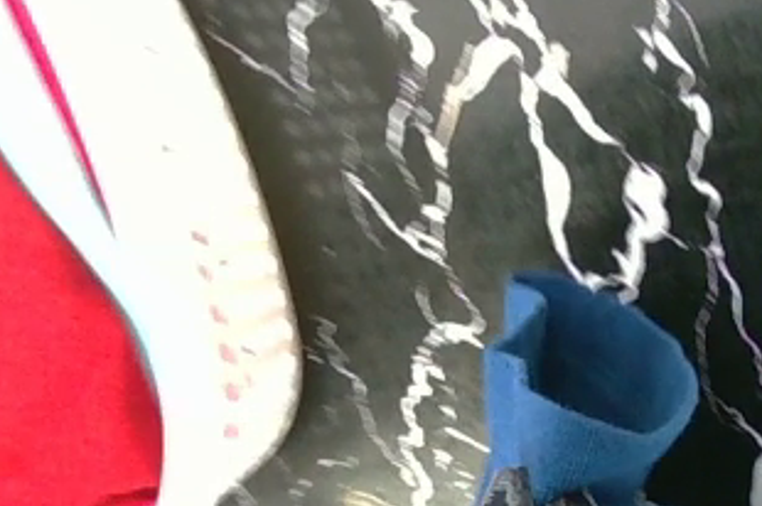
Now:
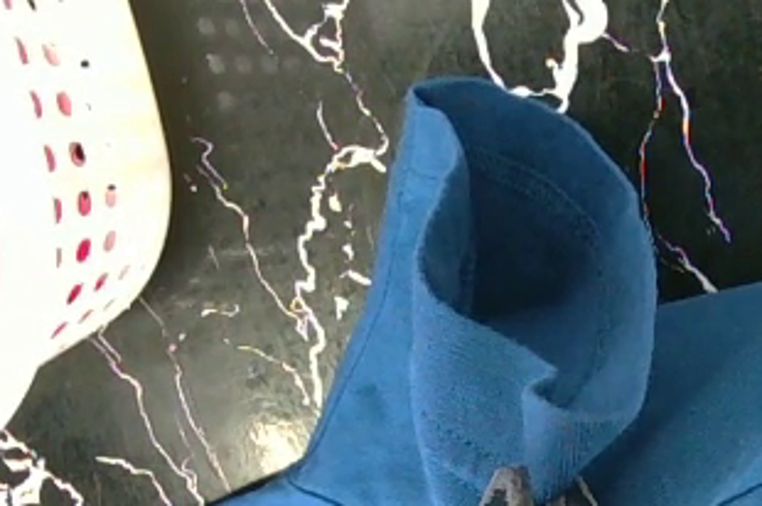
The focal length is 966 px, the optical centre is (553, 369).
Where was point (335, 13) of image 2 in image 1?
[434, 215]
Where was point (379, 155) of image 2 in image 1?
[475, 333]
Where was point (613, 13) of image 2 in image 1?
[671, 215]
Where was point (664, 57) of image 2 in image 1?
[716, 251]
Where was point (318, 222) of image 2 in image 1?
[424, 389]
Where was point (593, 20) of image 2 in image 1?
[654, 221]
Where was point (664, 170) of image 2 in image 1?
[721, 345]
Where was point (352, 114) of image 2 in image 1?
[450, 297]
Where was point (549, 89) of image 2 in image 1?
[617, 276]
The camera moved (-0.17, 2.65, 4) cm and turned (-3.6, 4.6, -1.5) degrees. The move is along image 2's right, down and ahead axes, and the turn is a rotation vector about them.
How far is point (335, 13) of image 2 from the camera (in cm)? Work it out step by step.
Same point in image 1: (434, 215)
Lens distortion: small
With the camera's turn undone = (434, 215) rotated by (3.6, -4.6, 1.5) degrees = (357, 145)
Disparity in y = 145 - 13 = 132 px
Pixels from centre = 145 - 369 = -224 px
Depth = (focal length * move down - pixels from centre * move ahead) / disparity = (966 * 2.65 - (-224) * 4) / 132 = (2559.9 - (-896)) / 132 = 3455.9 / 132 = 26.2 cm
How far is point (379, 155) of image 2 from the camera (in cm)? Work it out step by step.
Same point in image 1: (475, 333)
Lens distortion: small
With the camera's turn undone = (475, 333) rotated by (3.6, -4.6, 1.5) degrees = (398, 268)
Disparity in y = 268 - 155 = 113 px
Pixels from centre = 268 - 369 = -101 px
Depth = (focal length * move down - pixels from centre * move ahead) / disparity = (966 * 2.65 - (-101) * 4) / 113 = (2559.9 - (-404)) / 113 = 2963.9 / 113 = 26.2 cm
